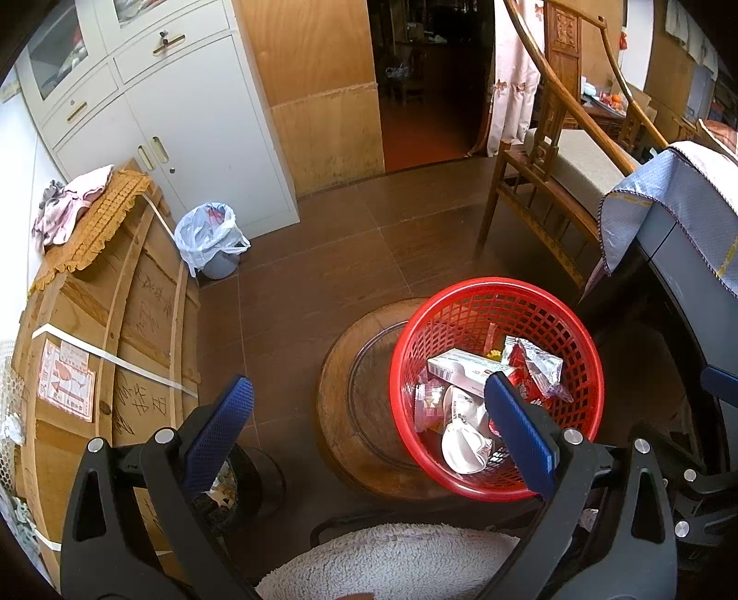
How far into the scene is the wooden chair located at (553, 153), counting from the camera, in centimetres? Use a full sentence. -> The distance from the camera to the wooden chair located at (553, 153) comes out to 52.0 centimeters.
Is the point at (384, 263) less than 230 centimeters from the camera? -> Yes
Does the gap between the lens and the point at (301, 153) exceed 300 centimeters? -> No
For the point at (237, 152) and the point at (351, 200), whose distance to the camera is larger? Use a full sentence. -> Comparing the point at (237, 152) with the point at (351, 200), the object at greater depth is the point at (351, 200).
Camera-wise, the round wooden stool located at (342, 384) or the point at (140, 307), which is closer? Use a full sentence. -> Of the two, the round wooden stool located at (342, 384) and the point at (140, 307), the one nearest the camera is the round wooden stool located at (342, 384).
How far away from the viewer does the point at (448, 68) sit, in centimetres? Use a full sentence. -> The z-distance from the camera to the point at (448, 68) is 238.0 centimeters.
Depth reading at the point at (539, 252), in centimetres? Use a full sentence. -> The distance between the lens and the point at (539, 252) is 98.4 centimeters.
